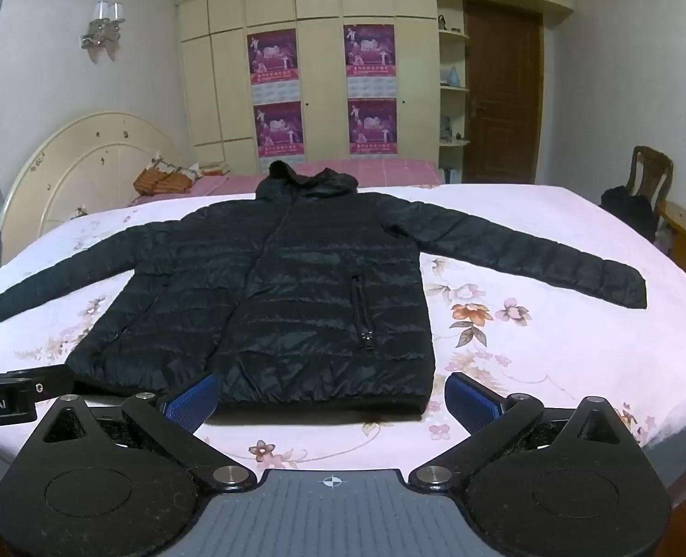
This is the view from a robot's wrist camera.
front-most of the spot at pixel 609,374, the spot at pixel 272,132: The spot at pixel 609,374.
measured distance the spot at pixel 609,374 to the spot at pixel 423,108: 8.5 feet.
estimated depth of the spot at pixel 219,423: 1.0 feet.
